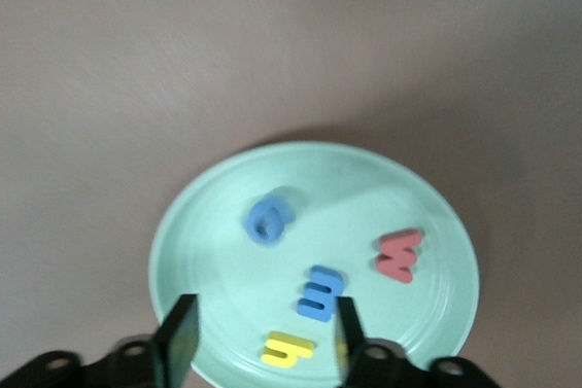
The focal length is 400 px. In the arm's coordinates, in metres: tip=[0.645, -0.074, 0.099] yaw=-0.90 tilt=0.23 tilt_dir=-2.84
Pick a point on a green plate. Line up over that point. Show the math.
Green plate: pixel (215, 235)
Going straight down, the gripper lands at: (287, 230)
Error right in the image: about -0.047 m
Error up in the image: about -0.005 m
Image right, in the arm's axes = (cos(yaw), sin(yaw)) = (cos(-0.90), sin(-0.90)) = (0.622, -0.783)
Image up, in the arm's axes = (-sin(yaw), cos(yaw)) = (0.783, 0.622)
Move = error right * image right + error up * image up = -0.047 * (0.622, -0.783) + (-0.005) * (0.783, 0.622) = (-0.033, 0.034) m
Target = tip + move = (0.645, -0.074) + (-0.033, 0.034) = (0.612, -0.040) m
Distance to move = sqrt((-0.033)^2 + 0.034^2) = 0.047 m
Already lined up (within 0.02 m)? 0.047 >= 0.02, so no
